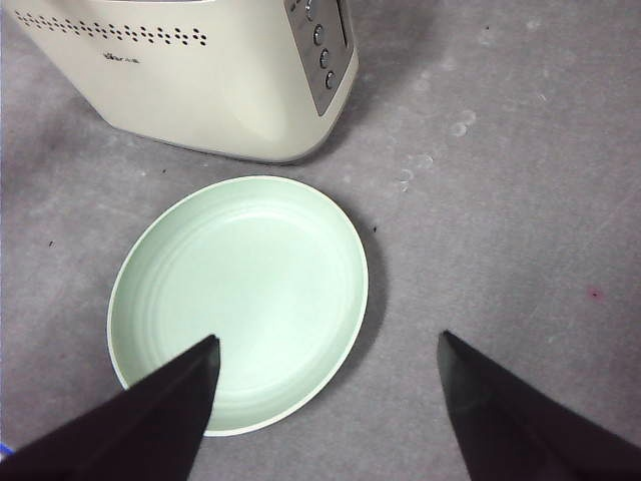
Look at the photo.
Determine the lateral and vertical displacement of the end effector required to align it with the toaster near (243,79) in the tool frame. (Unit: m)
Move the gripper 0.058m to the left and 0.062m up.
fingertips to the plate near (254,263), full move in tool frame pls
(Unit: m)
The TCP reaches the plate near (254,263) after a tool-frame translation of 0.060m to the left, 0.079m down and 0.231m forward.
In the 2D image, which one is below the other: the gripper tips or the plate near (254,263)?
In the 2D image, the gripper tips are below the plate near (254,263).
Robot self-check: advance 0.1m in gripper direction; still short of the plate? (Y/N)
Y
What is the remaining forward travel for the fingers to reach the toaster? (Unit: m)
Something like 0.225m.
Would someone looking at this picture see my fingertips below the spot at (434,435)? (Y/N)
N.
